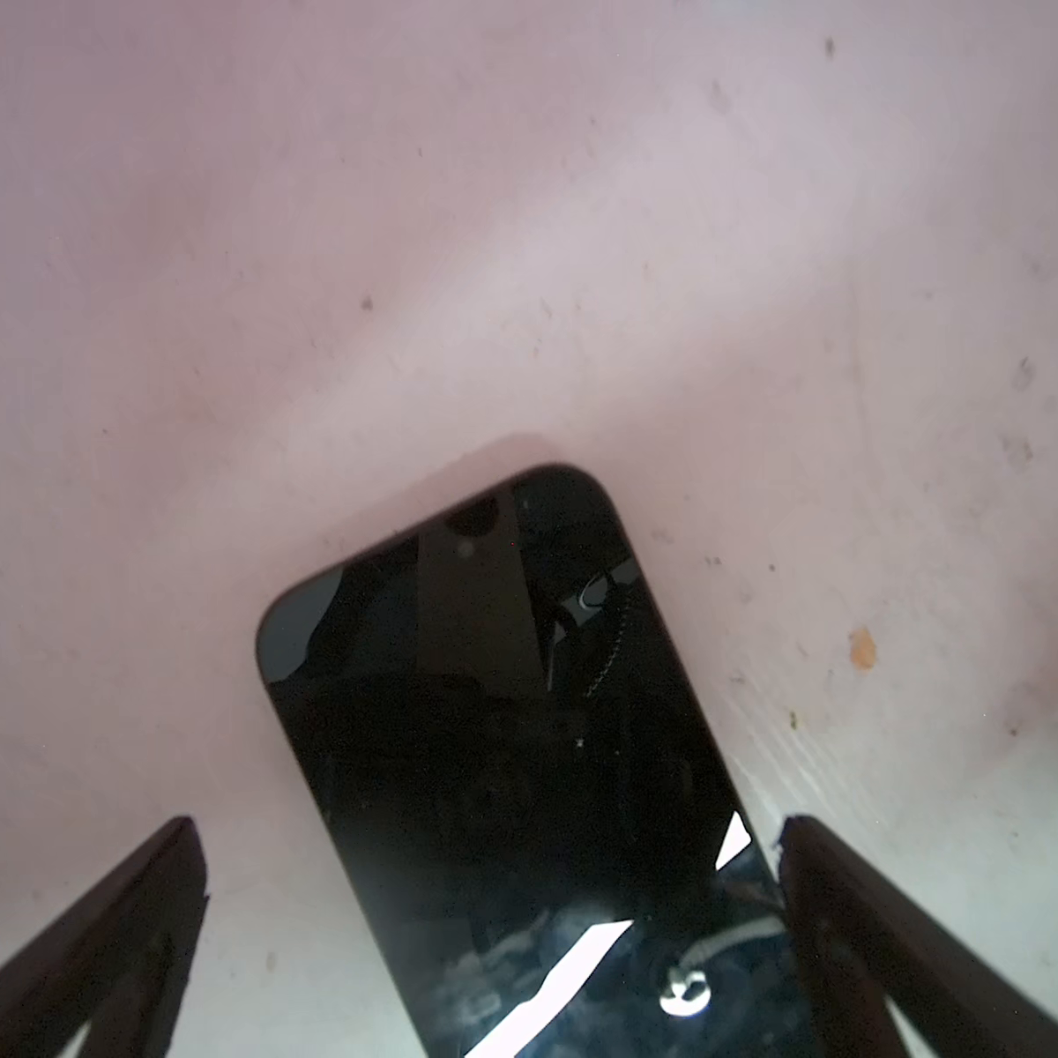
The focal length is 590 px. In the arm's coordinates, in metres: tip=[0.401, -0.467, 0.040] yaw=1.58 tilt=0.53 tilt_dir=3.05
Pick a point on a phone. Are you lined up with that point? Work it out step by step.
Phone: at (488, 711)
Going straight down, the gripper lands at: (482, 798)
Error right in the image ~ 0.001 m
Error up in the image ~ 0.016 m
Image right, in the arm's axes = (cos(yaw), sin(yaw)) = (cos(1.58), sin(1.58)) = (-0.009, 1.000)
Image up, in the arm's axes = (-sin(yaw), cos(yaw)) = (-1.000, -0.009)
Move = error right * image right + error up * image up = 0.001 * (-0.009, 1.000) + 0.016 * (-1.000, -0.009) = (-0.016, 0.001) m
Target = tip + move = (0.401, -0.467) + (-0.016, 0.001) = (0.385, -0.466) m
Distance to move = sqrt((-0.016)**2 + 0.001**2) = 0.016 m
Lined up (within 0.02 m)? 0.016 < 0.02, so yes
